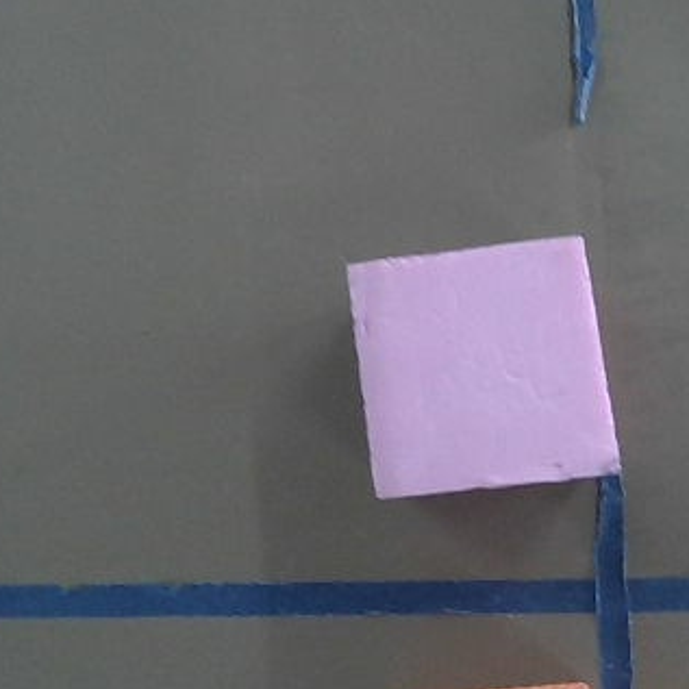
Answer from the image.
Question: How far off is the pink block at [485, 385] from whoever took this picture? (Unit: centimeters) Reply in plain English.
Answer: Relative to the camera, the pink block at [485, 385] sits at a depth of 27.5 cm.

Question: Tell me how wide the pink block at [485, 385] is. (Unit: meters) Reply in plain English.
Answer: Edge to edge, the pink block at [485, 385] spans 0.066 m.

